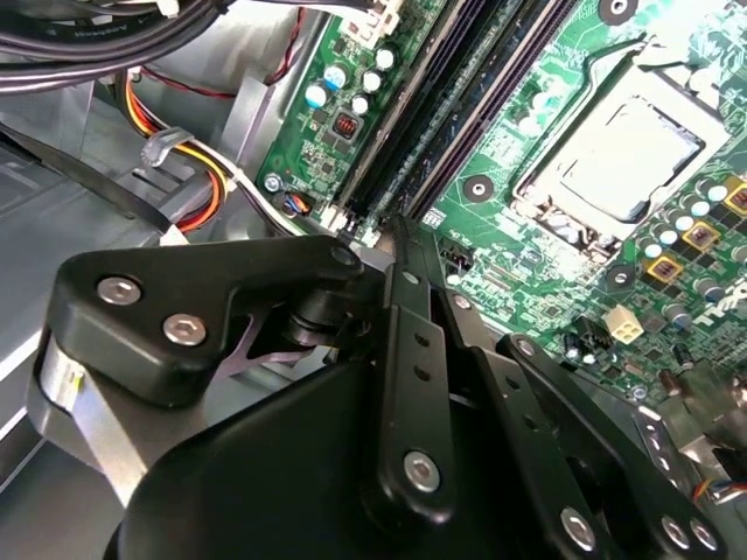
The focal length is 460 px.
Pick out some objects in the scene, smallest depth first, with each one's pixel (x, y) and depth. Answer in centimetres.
black cable: [20, 35]; 10.6 cm
black cable: [67, 81]; 12.2 cm
black cable: [202, 18]; 12.6 cm
black cable: [90, 179]; 13.4 cm
white plastic connector: [379, 21]; 13.9 cm
multicolored wire bundle: [135, 112]; 16.0 cm
red wire: [285, 67]; 17.7 cm
green motherboard: [599, 217]; 18.2 cm
multicolored wire bundle: [295, 204]; 18.5 cm
white plastic connector: [330, 218]; 18.6 cm
green motherboard: [309, 158]; 18.7 cm
multicolored wire bundle: [723, 485]; 19.2 cm
white plastic connector: [622, 323]; 19.9 cm

